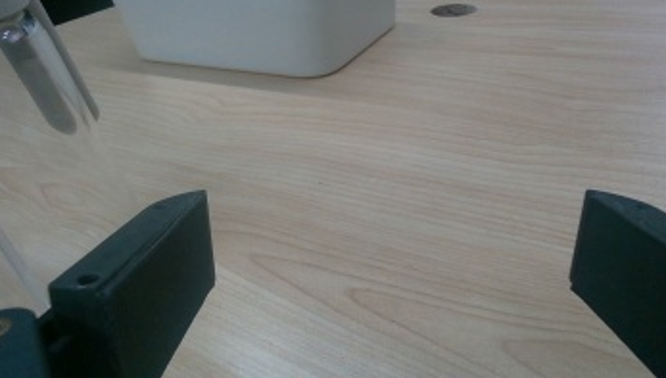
The tub at (256, 6) is how far from the camera in cm? 31.3cm
The spot at (219, 231) is how far from the camera in cm? 20.6cm
The spot at (371, 20) is how far from the camera in cm? 36.6cm
The spot at (413, 361) is how far from the camera in cm? 13.9cm
The spot at (496, 108) is how far from the camera in cm? 26.1cm
The spot at (584, 156) is how far from the camera in cm? 21.0cm
